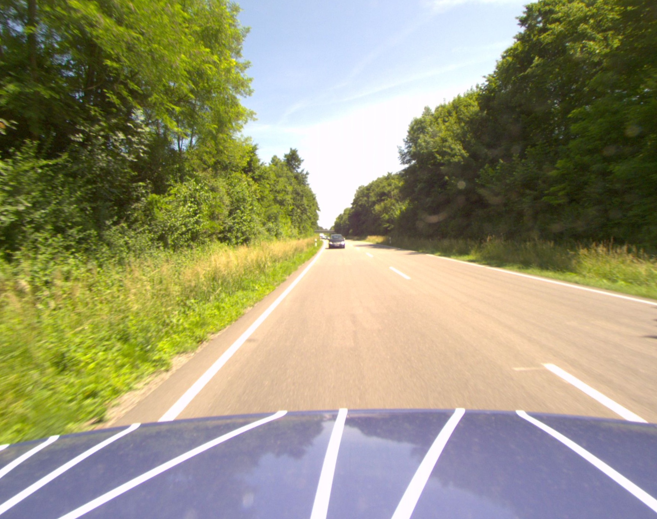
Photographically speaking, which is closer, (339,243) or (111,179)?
(111,179)

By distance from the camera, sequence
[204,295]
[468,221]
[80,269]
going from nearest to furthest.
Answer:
[80,269] → [204,295] → [468,221]

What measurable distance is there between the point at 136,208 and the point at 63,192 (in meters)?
2.82

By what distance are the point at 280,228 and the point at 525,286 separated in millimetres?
30628

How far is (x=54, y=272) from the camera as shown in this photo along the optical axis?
6665 mm

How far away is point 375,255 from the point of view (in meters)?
25.1

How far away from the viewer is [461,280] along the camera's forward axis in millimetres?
11450

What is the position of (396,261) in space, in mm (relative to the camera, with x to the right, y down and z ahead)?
(3854, 94, 19217)

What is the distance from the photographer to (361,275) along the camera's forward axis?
13.8m

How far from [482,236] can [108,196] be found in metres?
25.1

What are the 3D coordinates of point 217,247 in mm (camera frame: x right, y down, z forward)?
(-5398, -616, 17227)

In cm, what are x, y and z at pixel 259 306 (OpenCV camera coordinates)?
(-167, 115, 870)

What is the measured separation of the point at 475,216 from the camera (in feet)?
99.3

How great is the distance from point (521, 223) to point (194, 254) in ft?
60.5

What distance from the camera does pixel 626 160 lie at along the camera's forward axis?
15.5m

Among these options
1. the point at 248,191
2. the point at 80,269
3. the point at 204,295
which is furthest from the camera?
the point at 248,191

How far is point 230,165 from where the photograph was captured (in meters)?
21.9

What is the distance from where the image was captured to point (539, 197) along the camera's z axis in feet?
62.5

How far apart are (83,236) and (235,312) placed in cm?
398

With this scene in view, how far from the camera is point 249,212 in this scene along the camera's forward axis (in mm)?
20579

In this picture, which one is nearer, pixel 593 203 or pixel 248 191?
pixel 593 203

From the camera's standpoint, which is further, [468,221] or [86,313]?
[468,221]

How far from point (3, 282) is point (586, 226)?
20.3 metres
